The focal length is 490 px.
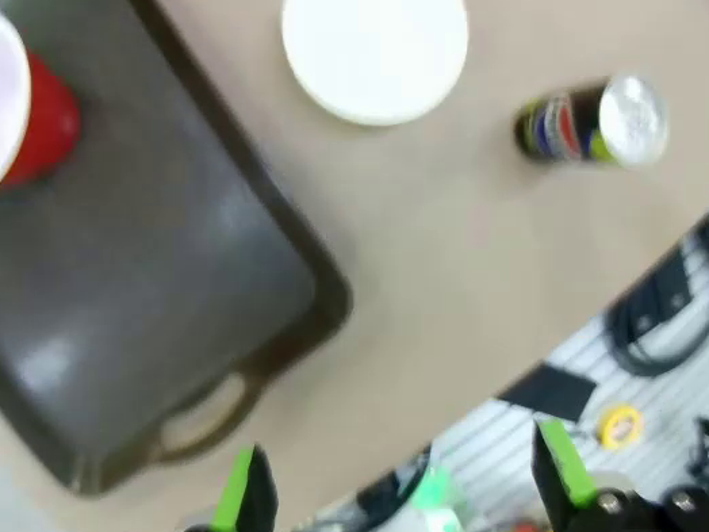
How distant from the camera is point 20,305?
28.8 cm

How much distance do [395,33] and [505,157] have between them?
0.118m

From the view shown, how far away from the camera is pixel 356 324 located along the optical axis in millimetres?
328

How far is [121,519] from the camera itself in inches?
12.90

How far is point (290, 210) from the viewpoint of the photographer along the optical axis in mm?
292

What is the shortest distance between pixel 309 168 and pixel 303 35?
0.086 m

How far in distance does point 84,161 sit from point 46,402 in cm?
17.7

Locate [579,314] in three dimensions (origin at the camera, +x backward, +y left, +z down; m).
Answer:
(-0.345, -0.170, 0.037)

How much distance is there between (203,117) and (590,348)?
18.01 inches

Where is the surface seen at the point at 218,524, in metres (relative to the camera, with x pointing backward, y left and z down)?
(-0.091, 0.029, 0.054)

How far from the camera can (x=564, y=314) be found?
0.345 m

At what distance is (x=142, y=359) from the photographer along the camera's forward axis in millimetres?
310

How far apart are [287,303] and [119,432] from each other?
0.525ft

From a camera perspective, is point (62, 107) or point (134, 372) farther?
point (134, 372)

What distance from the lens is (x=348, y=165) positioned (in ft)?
1.007

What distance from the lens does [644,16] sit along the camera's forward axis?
29.9 cm

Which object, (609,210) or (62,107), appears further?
(609,210)

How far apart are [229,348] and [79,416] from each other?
131 mm

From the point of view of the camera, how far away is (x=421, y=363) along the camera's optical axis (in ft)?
1.117

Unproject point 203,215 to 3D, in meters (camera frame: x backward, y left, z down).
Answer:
(-0.300, 0.095, -0.031)
